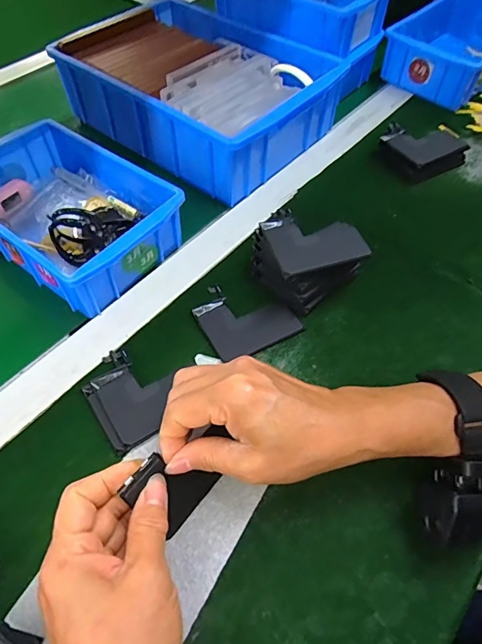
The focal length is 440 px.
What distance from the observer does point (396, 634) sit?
25.5cm

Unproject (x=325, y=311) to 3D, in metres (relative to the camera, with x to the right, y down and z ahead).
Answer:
(0.074, -0.010, 0.385)

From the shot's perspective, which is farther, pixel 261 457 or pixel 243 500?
pixel 243 500

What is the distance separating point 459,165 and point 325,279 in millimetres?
256

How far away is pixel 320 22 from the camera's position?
48.6cm

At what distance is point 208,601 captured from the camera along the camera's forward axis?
0.869ft

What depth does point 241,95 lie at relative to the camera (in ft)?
1.494

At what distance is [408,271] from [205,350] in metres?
0.208

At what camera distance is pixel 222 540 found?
11.18 inches

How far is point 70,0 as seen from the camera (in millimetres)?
788

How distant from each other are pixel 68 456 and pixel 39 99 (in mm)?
509

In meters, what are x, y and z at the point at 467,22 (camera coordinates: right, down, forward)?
(0.342, -0.452, 0.663)

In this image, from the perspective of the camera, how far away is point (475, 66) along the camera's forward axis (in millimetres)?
526

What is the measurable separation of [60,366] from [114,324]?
0.055 metres

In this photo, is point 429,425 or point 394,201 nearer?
point 429,425

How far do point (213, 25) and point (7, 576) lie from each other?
2.013 feet

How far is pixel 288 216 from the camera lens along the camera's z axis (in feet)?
1.281

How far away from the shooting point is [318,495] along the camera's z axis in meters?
0.303

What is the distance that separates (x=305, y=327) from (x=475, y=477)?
0.169m

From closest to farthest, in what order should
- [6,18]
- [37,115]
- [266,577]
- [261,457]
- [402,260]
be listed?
1. [261,457]
2. [266,577]
3. [402,260]
4. [37,115]
5. [6,18]

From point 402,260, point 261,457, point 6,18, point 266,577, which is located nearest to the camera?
point 261,457

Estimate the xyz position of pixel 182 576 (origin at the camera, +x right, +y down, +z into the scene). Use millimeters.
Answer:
(-37, 158, 272)

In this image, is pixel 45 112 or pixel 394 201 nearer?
pixel 394 201
